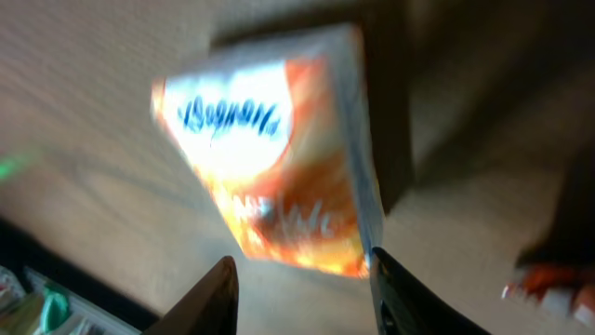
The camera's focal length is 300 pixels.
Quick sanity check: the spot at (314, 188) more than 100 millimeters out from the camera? no
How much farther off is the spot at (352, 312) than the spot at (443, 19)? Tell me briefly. About 91 millimeters.
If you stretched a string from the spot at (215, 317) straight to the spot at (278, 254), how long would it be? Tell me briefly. approx 24 millimeters
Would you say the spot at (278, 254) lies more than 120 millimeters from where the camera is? no
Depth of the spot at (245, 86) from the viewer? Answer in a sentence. I'd estimate 62 millimeters.
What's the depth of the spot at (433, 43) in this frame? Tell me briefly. 76 millimeters, roughly.
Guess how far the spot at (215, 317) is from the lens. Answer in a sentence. It's 72 millimeters away.
